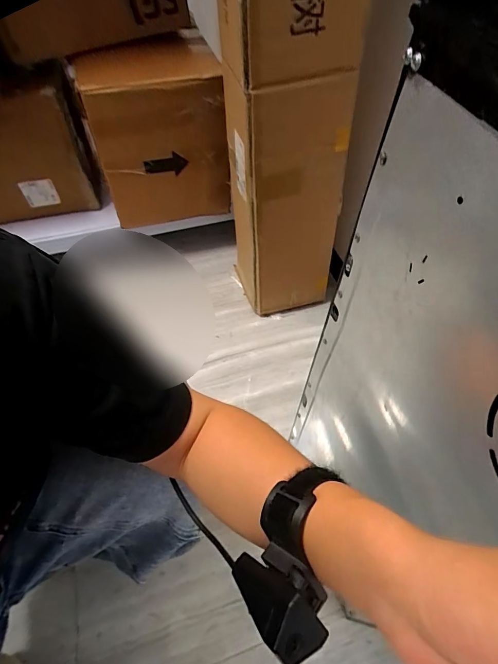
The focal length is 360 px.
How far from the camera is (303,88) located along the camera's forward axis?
1.915ft

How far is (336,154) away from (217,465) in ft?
2.094

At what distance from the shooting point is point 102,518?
378 millimetres

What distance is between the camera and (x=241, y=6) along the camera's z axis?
51.4cm

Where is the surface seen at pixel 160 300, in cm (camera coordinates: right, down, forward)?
(-25.2, -8.9, 102.9)

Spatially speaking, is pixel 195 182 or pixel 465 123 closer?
pixel 465 123

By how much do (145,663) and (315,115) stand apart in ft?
3.170

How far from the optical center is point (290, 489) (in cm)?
23.9

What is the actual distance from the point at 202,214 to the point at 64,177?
0.367 m

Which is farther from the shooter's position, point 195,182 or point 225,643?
point 195,182

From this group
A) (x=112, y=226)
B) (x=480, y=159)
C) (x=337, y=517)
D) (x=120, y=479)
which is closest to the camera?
(x=480, y=159)

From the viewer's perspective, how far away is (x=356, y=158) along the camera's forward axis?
0.798 m

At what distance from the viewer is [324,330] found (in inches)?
17.29

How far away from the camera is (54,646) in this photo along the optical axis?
59.2cm

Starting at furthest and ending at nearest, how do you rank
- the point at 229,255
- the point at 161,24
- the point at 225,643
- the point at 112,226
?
1. the point at 229,255
2. the point at 112,226
3. the point at 161,24
4. the point at 225,643

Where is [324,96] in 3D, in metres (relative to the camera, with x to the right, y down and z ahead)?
(0.124, -0.387, 0.594)

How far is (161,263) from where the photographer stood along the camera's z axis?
1103 mm

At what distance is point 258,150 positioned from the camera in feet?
2.128

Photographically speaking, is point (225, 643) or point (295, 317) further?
point (295, 317)

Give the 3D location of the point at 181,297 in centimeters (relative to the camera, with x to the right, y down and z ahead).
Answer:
(-19.6, -9.9, 104.7)

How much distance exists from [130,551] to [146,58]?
0.900 m

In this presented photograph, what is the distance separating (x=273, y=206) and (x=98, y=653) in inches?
33.27

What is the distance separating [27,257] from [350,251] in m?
0.259
